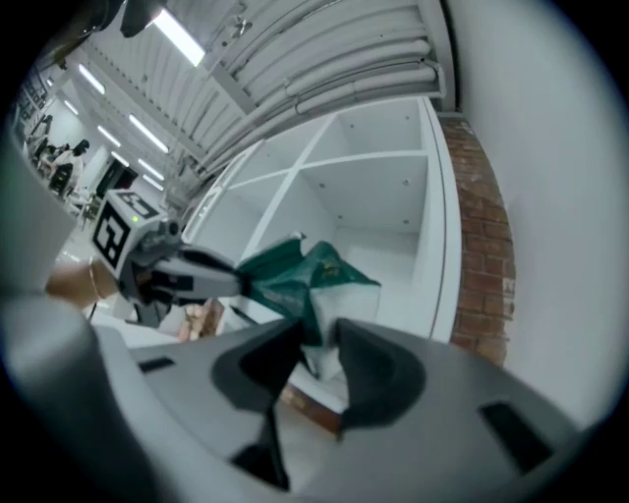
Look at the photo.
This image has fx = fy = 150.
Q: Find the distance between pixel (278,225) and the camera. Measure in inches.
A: Depth: 11.6 in.
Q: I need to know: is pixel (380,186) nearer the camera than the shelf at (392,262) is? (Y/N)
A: Y
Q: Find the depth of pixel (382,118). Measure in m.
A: Approximately 0.352 m.
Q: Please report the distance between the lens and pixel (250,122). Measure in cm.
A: Around 112.9 cm.
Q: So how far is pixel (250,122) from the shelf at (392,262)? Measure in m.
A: Somewhere around 1.720 m.
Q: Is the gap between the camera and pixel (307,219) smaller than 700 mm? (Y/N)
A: Y
